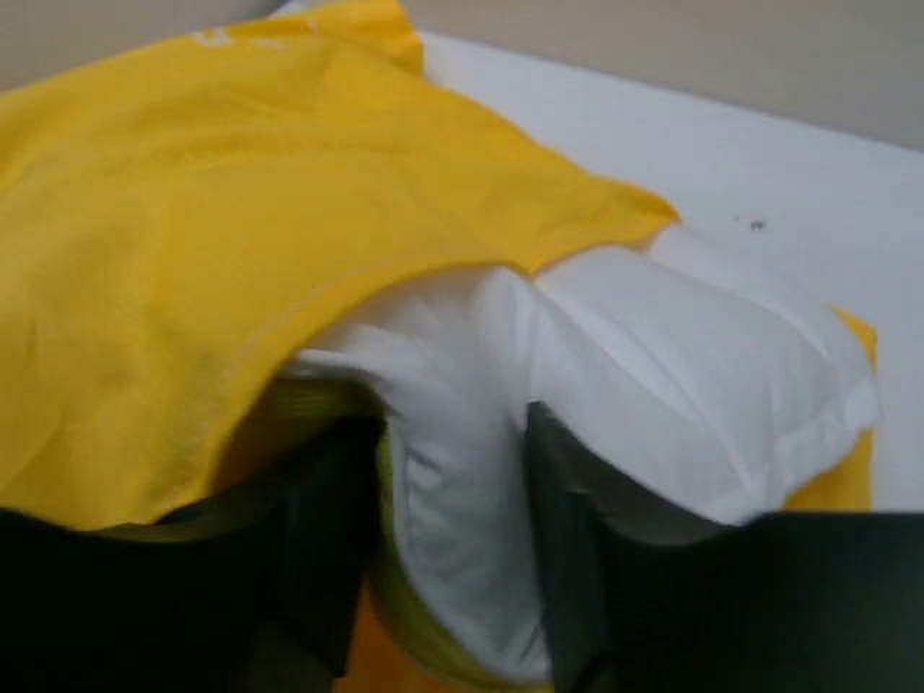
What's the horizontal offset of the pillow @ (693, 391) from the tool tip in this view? Right by 3 in.
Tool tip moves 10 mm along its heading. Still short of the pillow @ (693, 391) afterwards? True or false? True.
